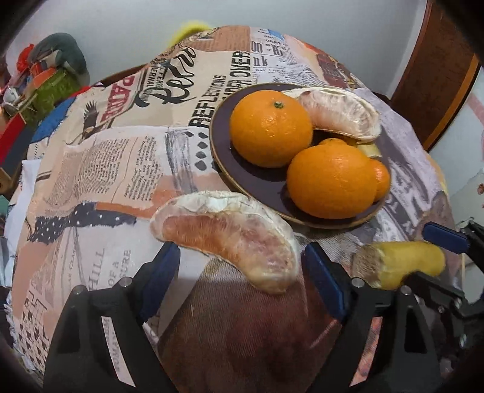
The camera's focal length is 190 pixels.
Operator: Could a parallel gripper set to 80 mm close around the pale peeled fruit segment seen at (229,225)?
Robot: Yes.
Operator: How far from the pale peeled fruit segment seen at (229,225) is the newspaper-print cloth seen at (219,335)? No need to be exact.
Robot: Approximately 68 mm.
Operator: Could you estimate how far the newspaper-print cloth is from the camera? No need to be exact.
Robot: Approximately 86 mm.
